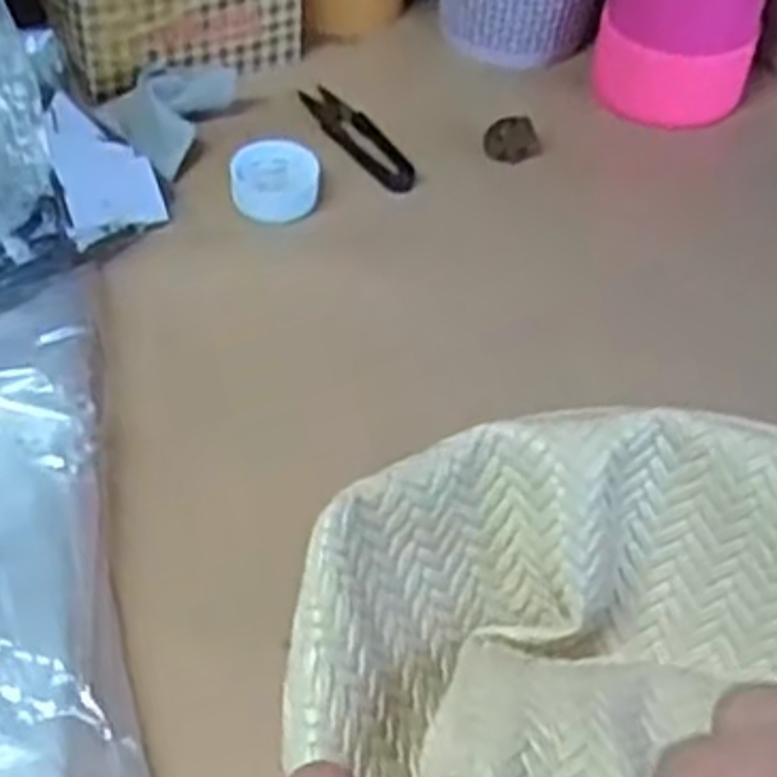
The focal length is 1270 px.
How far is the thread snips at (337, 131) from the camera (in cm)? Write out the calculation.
Edge pixels: (299, 89), (408, 191)
True size: about 7.6 cm
Size in the image = sqrt((408 - 299)^2 + (191 - 89)^2) = 149 px
Depth = focal length * true size / size in the image = 1270 * 7.6 / 149 = 64.8 cm
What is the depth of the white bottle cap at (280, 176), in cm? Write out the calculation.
Edge pixels: (229, 178), (321, 178)
True size: about 4.4 cm
Size in the image = 321 - 229 = 92 px
Depth = focal length * true size / size in the image = 1270 * 4.4 / 92 = 60.7 cm
